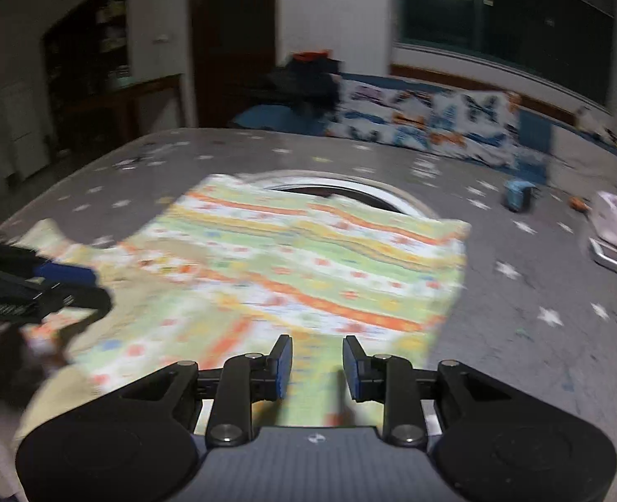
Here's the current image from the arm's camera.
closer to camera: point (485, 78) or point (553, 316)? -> Point (553, 316)
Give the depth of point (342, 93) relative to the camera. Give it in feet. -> 5.8 ft
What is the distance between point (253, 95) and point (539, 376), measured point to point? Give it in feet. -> 5.6 ft
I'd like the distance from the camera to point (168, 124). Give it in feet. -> 8.7 ft
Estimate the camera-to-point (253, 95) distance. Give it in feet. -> 5.0 ft
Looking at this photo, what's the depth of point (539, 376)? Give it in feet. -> 0.5 ft
